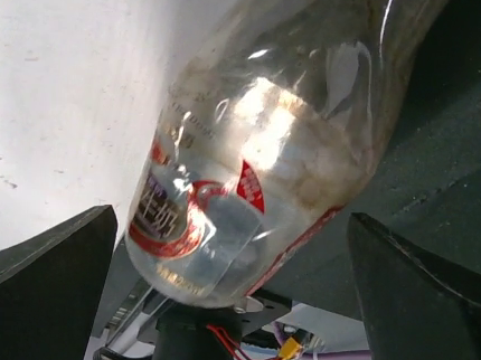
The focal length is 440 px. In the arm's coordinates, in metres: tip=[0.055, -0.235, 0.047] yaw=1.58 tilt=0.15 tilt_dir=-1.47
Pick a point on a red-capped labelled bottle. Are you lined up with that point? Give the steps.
Red-capped labelled bottle: at (269, 120)
Where the gripper would land: (246, 143)
Offset right in the image ≈ 0.011 m
Offset up in the image ≈ 0.051 m
Image right, in the arm's axes = (cos(yaw), sin(yaw)) = (cos(1.58), sin(1.58)) = (-0.009, 1.000)
Image up, in the arm's axes = (-sin(yaw), cos(yaw)) = (-1.000, -0.009)
Move = offset right × image right + offset up × image up = 0.011 × (-0.009, 1.000) + 0.051 × (-1.000, -0.009) = (-0.051, 0.011) m
Target = tip + move = (0.055, -0.235) + (-0.051, 0.011) = (0.004, -0.224) m
Length of the move = √((-0.051)² + 0.011²) = 0.052 m
Lined up (within 0.02 m)? 0.052 ≥ 0.02, so no
